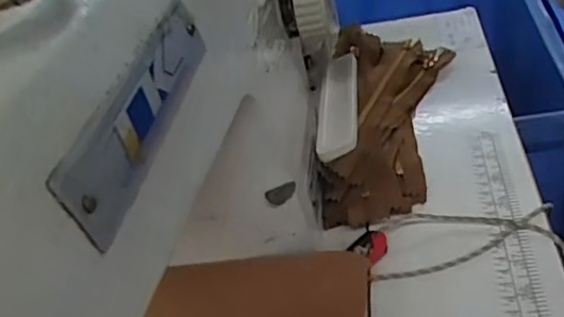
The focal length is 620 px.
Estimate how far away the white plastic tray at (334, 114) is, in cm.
40.4
